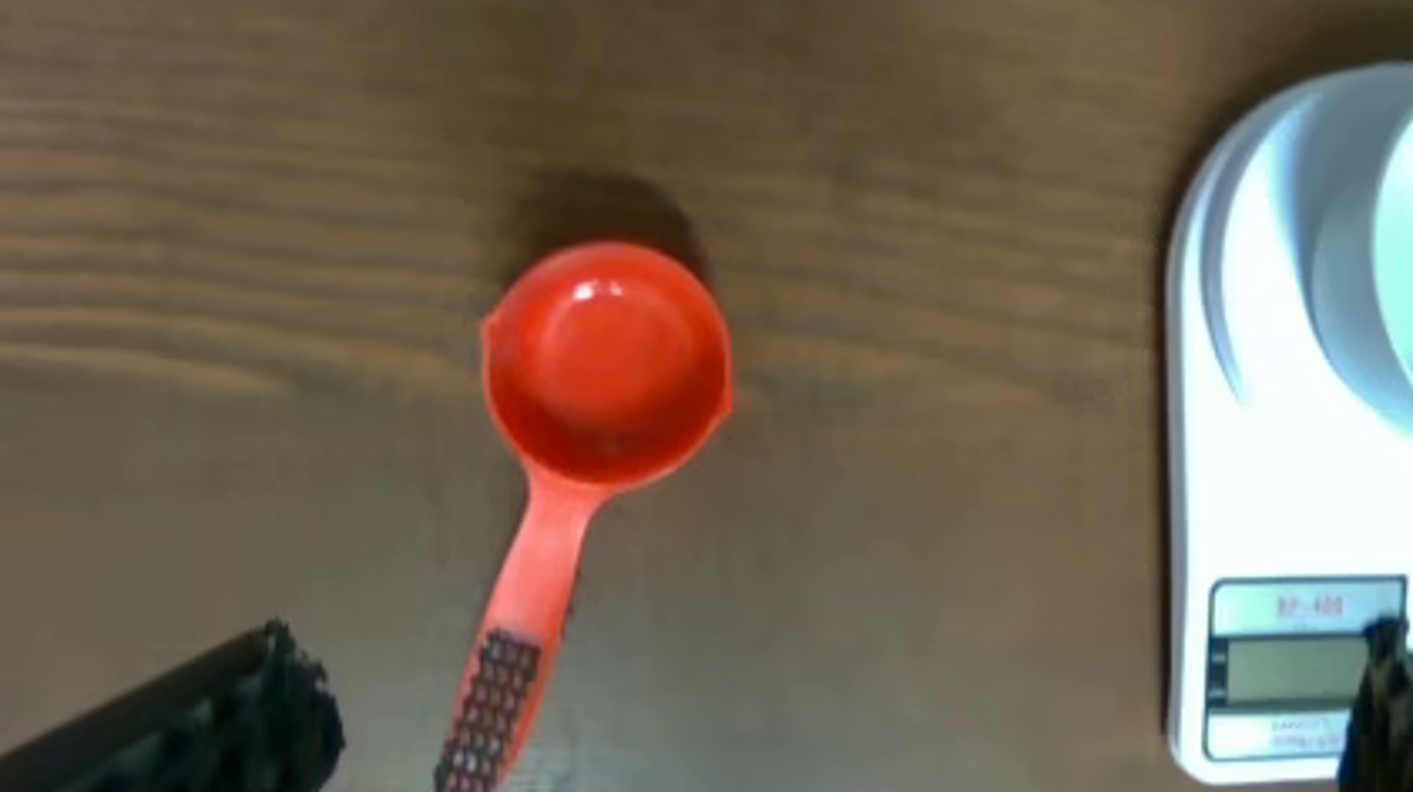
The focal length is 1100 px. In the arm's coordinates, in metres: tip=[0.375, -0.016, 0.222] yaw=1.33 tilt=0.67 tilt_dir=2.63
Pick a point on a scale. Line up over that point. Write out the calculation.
Scale: at (1350, 525)
Spot straight below the gripper: (681, 580)
Error right in the image ≈ 0.201 m
Error up in the image ≈ 0.017 m
Image right, in the arm's axes = (cos(yaw), sin(yaw)) = (cos(1.33), sin(1.33)) = (0.238, 0.971)
Image up, in the arm's axes = (-sin(yaw), cos(yaw)) = (-0.971, 0.238)
Move = error right × image right + error up × image up = 0.201 × (0.238, 0.971) + 0.017 × (-0.971, 0.238) = (0.031, 0.199) m
Goal = tip + move = (0.375, -0.016) + (0.031, 0.199) = (0.406, 0.183) m
Length of the move = √(0.031² + 0.199²) = 0.201 m
Lined up before the move (within 0.02 m)? 0.201 ≥ 0.02, so no
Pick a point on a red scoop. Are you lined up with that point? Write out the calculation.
Red scoop: at (605, 333)
Spot straight below the gripper: (681, 580)
Error right in the image ≈ -0.025 m
Error up in the image ≈ 0.068 m
Image right, in the arm's axes = (cos(yaw), sin(yaw)) = (cos(1.33), sin(1.33)) = (0.238, 0.971)
Image up, in the arm's axes = (-sin(yaw), cos(yaw)) = (-0.971, 0.238)
Move = error right × image right + error up × image up = -0.025 × (0.238, 0.971) + 0.068 × (-0.971, 0.238) = (-0.072, -0.008) m
Goal = tip + move = (0.375, -0.016) + (-0.072, -0.008) = (0.303, -0.024) m
Length of the move = √((-0.072)² + (-0.008)²) = 0.072 m
Lined up (within 0.02 m)? 0.072 ≥ 0.02, so no
